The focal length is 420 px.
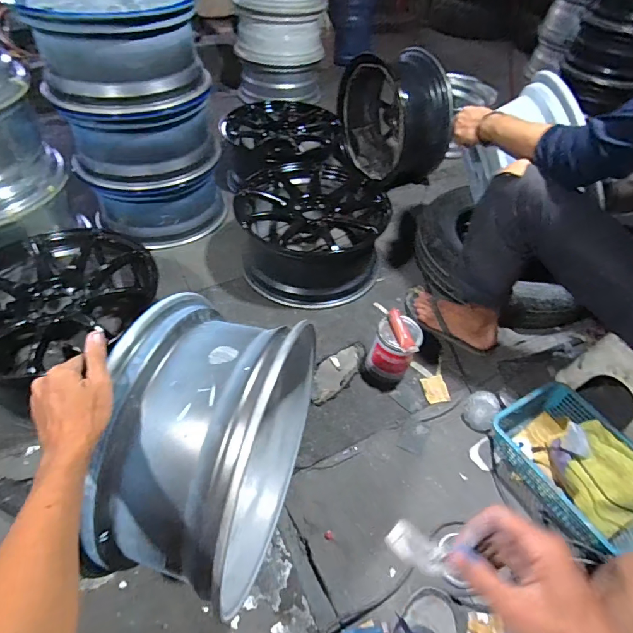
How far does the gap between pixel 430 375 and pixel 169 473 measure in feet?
2.313

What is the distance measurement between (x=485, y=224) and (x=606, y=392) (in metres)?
0.466

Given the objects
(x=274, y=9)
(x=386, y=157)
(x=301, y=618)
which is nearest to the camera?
(x=301, y=618)

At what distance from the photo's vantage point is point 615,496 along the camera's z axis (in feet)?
2.555

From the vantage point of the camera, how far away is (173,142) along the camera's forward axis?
3.897 ft

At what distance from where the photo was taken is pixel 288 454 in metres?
0.839

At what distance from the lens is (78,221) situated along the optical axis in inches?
50.85

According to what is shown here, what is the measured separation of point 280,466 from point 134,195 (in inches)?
35.11

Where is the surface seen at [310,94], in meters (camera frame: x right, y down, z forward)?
(-0.030, -1.094, 2.061)

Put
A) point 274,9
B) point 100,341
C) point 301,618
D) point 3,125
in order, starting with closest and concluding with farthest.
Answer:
point 100,341
point 301,618
point 3,125
point 274,9

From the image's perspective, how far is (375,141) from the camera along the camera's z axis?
1600 millimetres

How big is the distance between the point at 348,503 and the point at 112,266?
0.752m

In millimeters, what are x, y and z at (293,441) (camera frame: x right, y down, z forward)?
(-46, 254, 843)

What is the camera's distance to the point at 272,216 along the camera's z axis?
1245mm

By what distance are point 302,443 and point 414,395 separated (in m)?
0.292

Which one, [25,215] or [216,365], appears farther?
[25,215]

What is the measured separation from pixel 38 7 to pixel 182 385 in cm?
97.8

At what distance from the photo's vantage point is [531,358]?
1049 mm

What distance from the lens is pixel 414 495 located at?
0.815 m

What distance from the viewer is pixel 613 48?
154.5 centimetres

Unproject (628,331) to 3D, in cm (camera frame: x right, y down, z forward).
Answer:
(57.8, 2.7, 76.2)

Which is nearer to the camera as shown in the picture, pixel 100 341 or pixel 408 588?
pixel 100 341

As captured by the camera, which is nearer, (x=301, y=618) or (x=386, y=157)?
(x=301, y=618)
